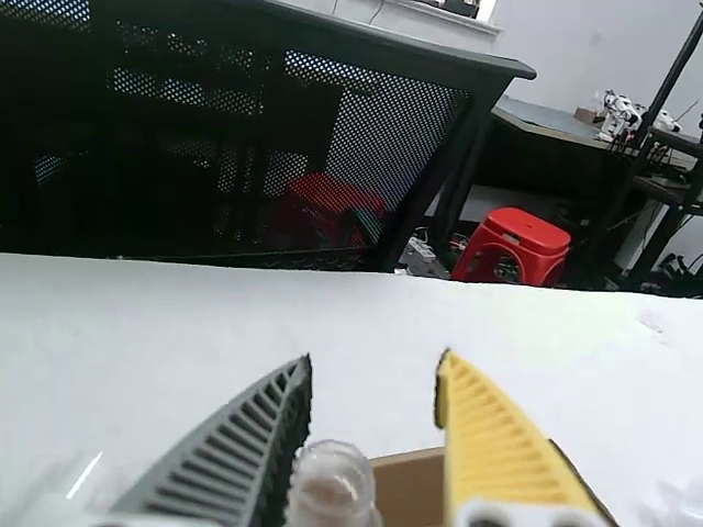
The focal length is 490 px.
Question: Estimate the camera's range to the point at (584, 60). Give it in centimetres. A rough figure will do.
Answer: 250 cm, roughly.

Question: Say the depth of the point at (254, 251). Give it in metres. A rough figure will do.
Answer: Depth: 0.57 m.

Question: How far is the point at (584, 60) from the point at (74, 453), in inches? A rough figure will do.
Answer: About 112 in.

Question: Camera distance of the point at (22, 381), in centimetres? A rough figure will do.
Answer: About 26 cm.

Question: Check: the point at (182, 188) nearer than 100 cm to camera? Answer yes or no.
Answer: yes

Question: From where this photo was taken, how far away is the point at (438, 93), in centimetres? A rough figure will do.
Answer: 46 cm.

